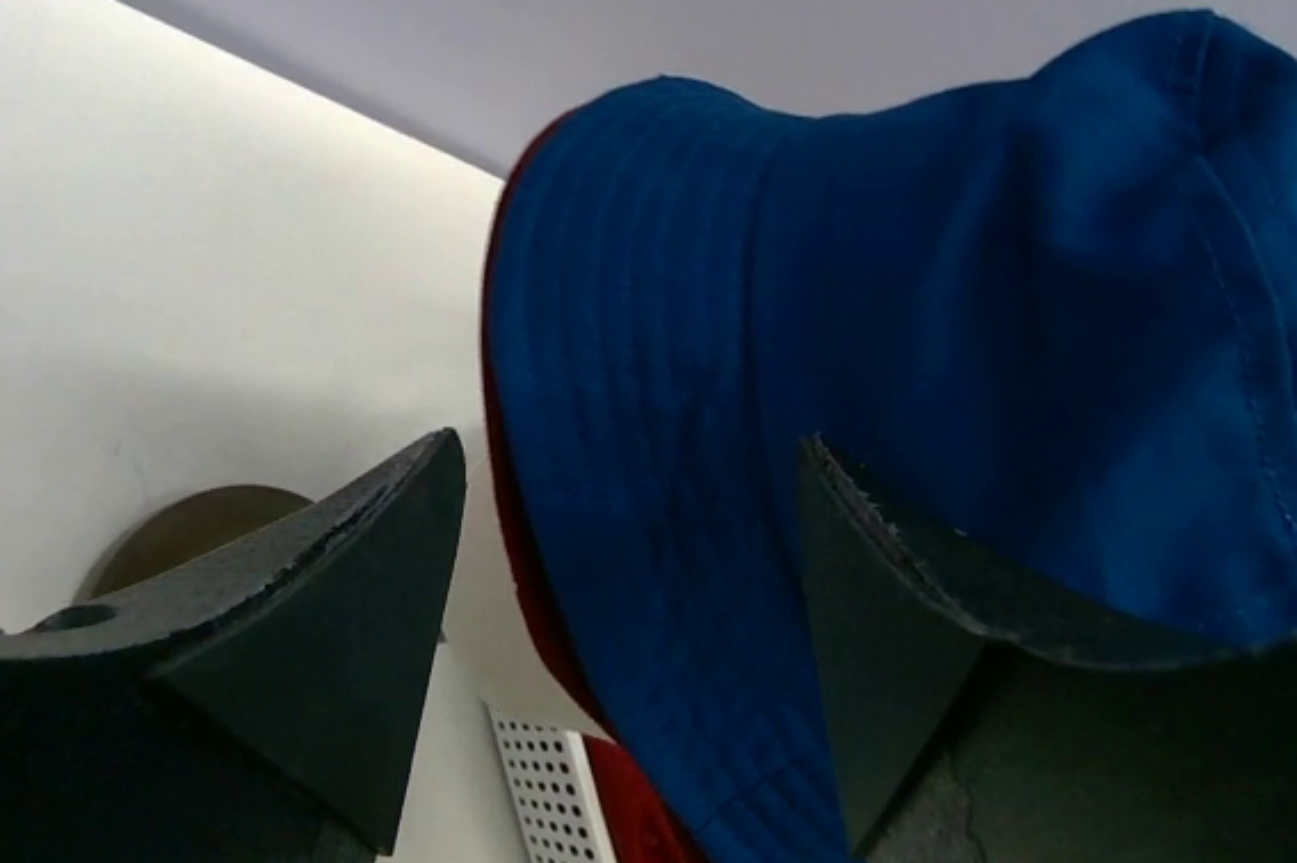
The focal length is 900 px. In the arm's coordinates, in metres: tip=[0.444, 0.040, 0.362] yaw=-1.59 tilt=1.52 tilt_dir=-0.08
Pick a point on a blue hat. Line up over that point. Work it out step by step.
Blue hat: pixel (964, 359)
Going straight down, the gripper lands at: (551, 478)
Gap right in the picture ≈ 0.021 m
Gap up in the picture ≈ 0.008 m
Picture right, in the arm's axes = (cos(yaw), sin(yaw)) = (cos(-1.59), sin(-1.59)) = (-0.019, -1.000)
Picture up, in the arm's axes = (-sin(yaw), cos(yaw)) = (1.000, -0.019)
Move = gap right · picture right + gap up · picture up = 0.021 · (-0.019, -1.000) + 0.008 · (1.000, -0.019) = (0.008, -0.021) m
New position = tip + move = (0.444, 0.040) + (0.008, -0.021) = (0.452, 0.019) m
Length of the move = √(0.008² + (-0.021)²) = 0.022 m
Lined up before moving (within 0.02 m)? 0.022 ≥ 0.02, so no
